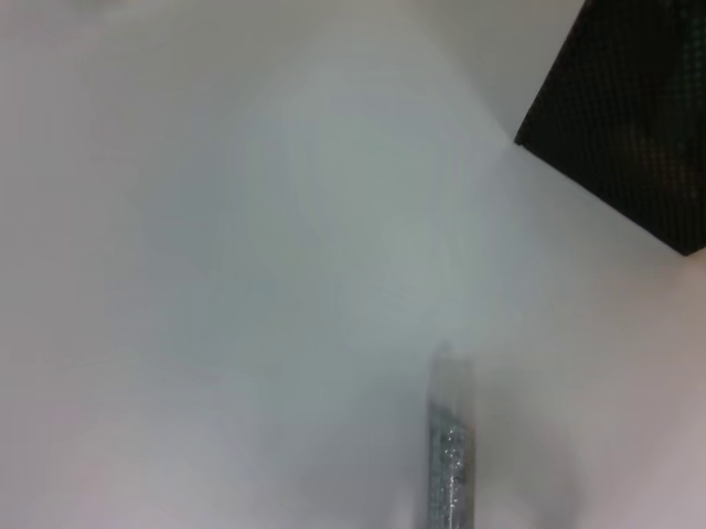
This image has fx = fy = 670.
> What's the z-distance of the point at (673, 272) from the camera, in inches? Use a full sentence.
The camera is separated from the point at (673, 272) by 9.0 inches.
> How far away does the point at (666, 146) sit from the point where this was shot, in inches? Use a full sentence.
The estimated depth of the point at (666, 146) from the camera is 7.2 inches.
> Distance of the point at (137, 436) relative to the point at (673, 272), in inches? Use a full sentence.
The segment joining the point at (673, 272) and the point at (137, 436) has a length of 7.3 inches.
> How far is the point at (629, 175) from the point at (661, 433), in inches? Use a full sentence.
From the point at (629, 175) to the point at (661, 433) it is 3.3 inches.
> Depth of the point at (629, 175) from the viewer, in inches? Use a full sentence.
The image puts the point at (629, 175) at a depth of 8.2 inches.
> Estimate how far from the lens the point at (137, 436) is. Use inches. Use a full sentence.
The camera sees the point at (137, 436) at a depth of 8.5 inches.
